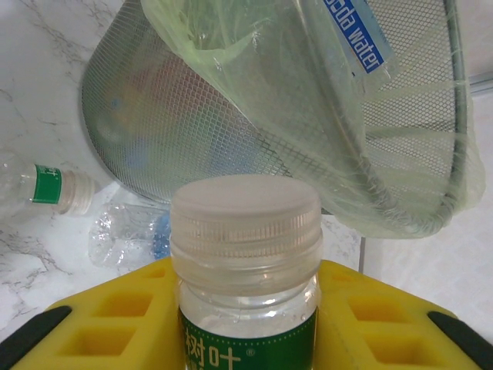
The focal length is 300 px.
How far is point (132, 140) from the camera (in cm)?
23.5
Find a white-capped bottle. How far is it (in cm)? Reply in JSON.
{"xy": [247, 233], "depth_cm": 6.3}
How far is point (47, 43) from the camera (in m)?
0.291
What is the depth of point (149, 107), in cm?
19.3
